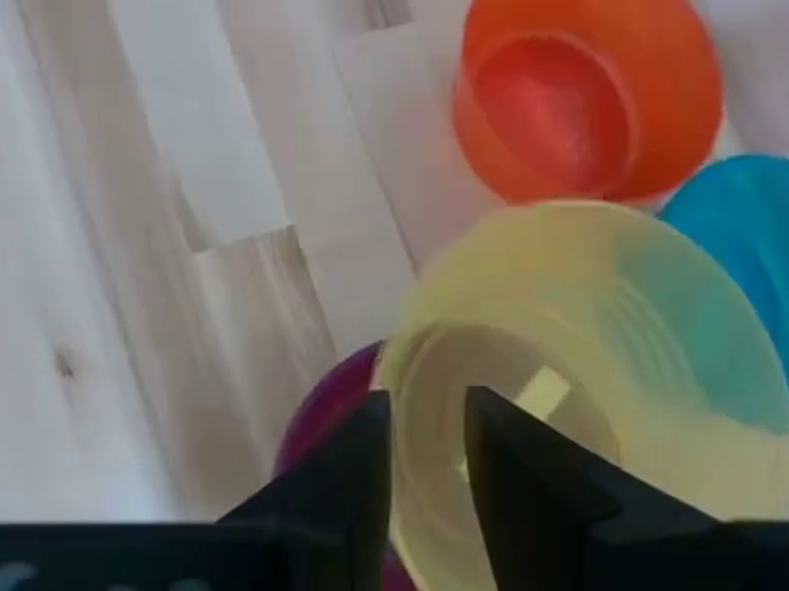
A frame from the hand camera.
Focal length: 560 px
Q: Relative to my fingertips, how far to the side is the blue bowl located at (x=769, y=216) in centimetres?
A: I'd say 18.3 cm right.
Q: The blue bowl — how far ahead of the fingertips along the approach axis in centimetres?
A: Approx. 17.6 cm.
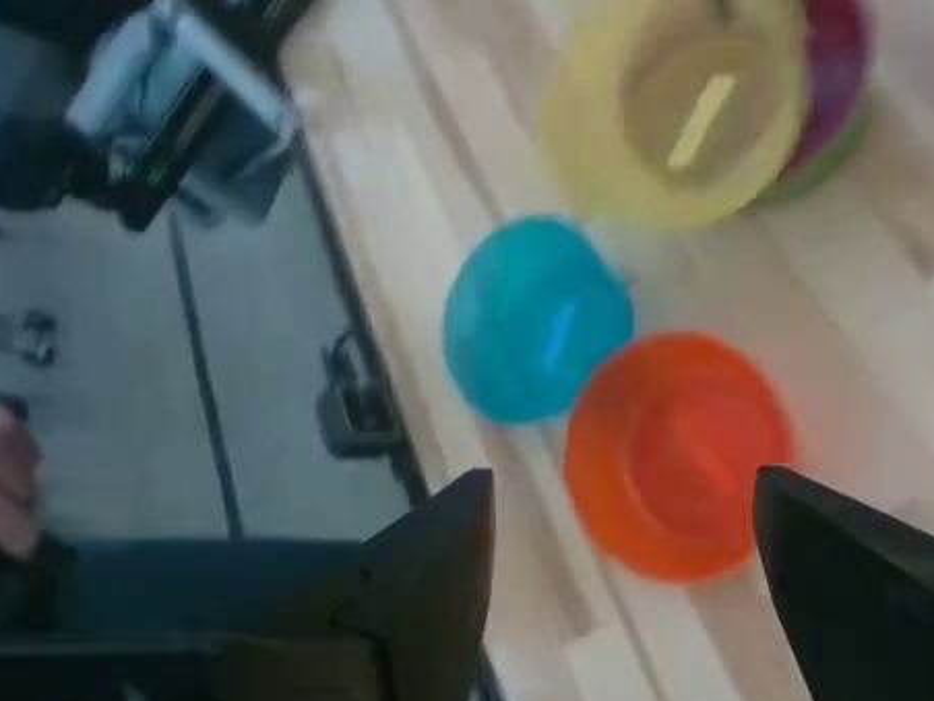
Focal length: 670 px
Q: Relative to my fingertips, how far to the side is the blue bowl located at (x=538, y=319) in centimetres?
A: I'd say 2.5 cm left.
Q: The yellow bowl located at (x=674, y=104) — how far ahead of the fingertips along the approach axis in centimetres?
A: Approx. 24.8 cm.
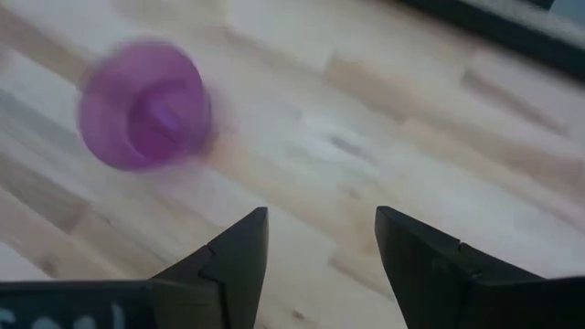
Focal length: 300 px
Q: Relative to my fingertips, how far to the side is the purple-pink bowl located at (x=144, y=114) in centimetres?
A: I'd say 16.2 cm left.
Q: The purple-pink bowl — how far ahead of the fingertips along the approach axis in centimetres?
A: Approx. 20.4 cm.
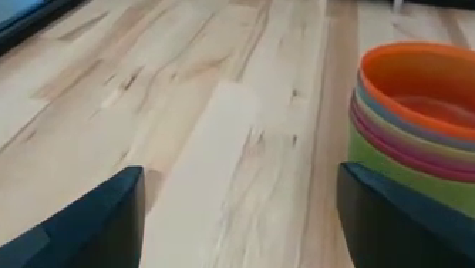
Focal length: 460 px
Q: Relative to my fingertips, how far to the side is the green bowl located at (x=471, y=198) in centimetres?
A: I'd say 15.8 cm right.
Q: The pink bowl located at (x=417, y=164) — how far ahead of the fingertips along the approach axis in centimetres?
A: Approx. 15.3 cm.
